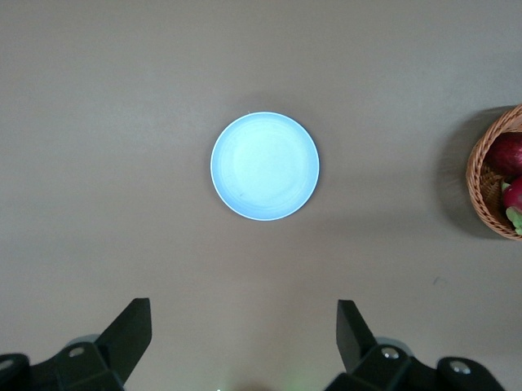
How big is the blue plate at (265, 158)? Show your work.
True size ~ 19.9 cm
Opposite edges: (264, 112), (264, 220)
Size in the image = 220 - 112 = 108 px
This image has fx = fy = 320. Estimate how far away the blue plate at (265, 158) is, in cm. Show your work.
Distance from the camera = focal length * true size / size in the image = 320 * 19.9 / 108 = 59.0 cm
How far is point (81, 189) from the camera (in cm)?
62.5
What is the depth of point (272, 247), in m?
0.633
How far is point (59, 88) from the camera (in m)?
0.591
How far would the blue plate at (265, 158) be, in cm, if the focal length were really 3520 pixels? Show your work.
Distance from the camera = focal length * true size / size in the image = 3520 * 19.9 / 108 = 648.6 cm
